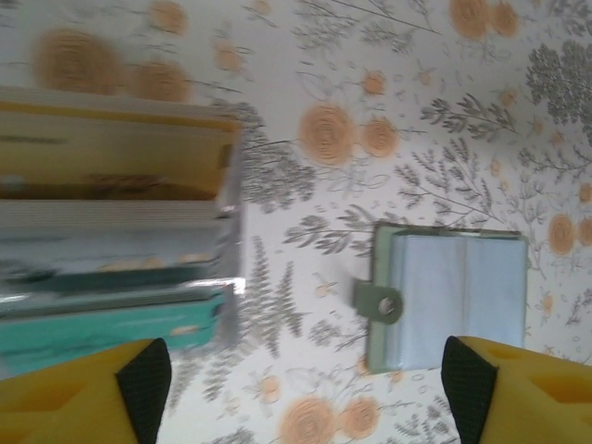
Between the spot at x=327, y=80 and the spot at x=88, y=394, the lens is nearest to the spot at x=88, y=394.
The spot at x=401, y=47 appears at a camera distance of 265 millimetres.
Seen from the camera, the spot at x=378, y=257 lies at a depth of 252 millimetres.
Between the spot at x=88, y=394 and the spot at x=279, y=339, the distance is 171 millimetres.
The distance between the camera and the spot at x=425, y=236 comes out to 258 millimetres.
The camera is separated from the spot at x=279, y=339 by 229 millimetres.
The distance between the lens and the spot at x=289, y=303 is 231 millimetres.
